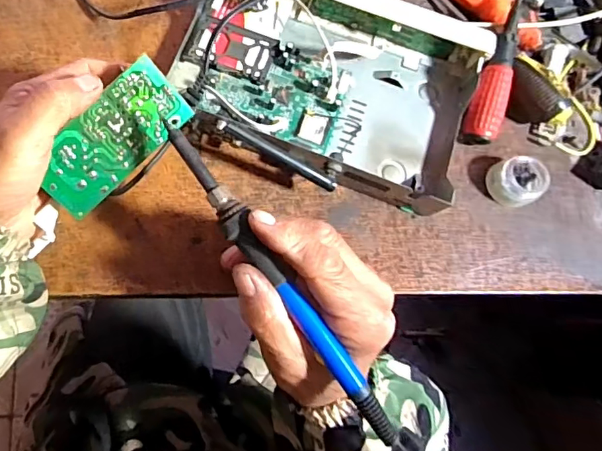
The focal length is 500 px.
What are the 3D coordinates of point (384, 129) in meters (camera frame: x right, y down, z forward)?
(0.059, -0.076, 0.399)

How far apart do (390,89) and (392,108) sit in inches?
0.68

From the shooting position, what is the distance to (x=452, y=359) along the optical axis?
4.041 feet

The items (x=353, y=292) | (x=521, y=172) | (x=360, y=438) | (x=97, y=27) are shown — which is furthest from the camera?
(x=521, y=172)

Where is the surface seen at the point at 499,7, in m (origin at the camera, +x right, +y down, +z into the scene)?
(0.149, -0.174, 0.420)

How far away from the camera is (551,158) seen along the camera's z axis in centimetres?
43.0

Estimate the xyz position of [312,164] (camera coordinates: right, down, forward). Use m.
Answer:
(0.004, -0.044, 0.352)

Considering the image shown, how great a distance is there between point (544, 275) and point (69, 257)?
1.110ft

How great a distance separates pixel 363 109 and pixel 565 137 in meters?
0.16

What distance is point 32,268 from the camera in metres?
0.29

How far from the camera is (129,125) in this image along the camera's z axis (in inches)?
11.46

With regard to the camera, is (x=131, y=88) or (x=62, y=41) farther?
(x=62, y=41)

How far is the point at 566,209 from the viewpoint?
424mm

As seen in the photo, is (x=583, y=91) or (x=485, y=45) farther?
(x=583, y=91)

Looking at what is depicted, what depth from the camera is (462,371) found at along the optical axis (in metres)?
1.28

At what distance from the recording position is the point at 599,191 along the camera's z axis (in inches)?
16.89

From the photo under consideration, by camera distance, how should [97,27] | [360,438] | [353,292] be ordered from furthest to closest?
1. [97,27]
2. [360,438]
3. [353,292]

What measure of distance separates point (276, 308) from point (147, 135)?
13.3 cm

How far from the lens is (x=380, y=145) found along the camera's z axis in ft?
1.29

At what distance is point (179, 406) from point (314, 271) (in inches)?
11.72

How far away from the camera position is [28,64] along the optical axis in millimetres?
344

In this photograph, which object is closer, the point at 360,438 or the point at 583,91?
the point at 360,438

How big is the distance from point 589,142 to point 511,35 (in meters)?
0.11
